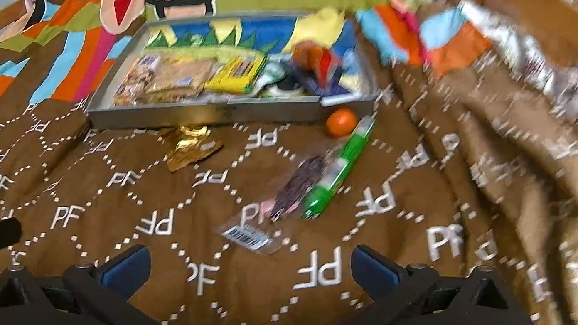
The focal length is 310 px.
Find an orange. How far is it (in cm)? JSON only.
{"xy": [343, 121], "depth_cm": 30.8}
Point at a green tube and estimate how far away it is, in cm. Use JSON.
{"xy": [324, 190], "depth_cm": 24.7}
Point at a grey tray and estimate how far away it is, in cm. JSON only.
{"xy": [239, 108], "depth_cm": 33.6}
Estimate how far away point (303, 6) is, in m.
0.497
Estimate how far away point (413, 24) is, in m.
0.416
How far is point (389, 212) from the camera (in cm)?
22.3
